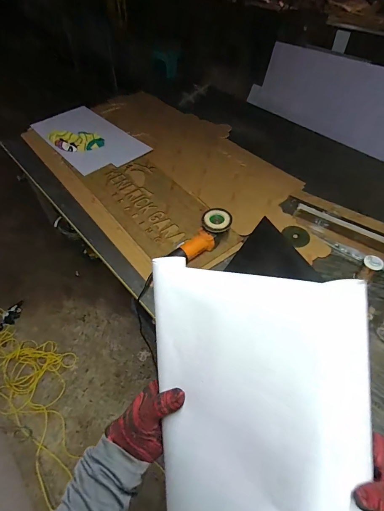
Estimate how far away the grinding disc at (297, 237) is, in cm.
108.7
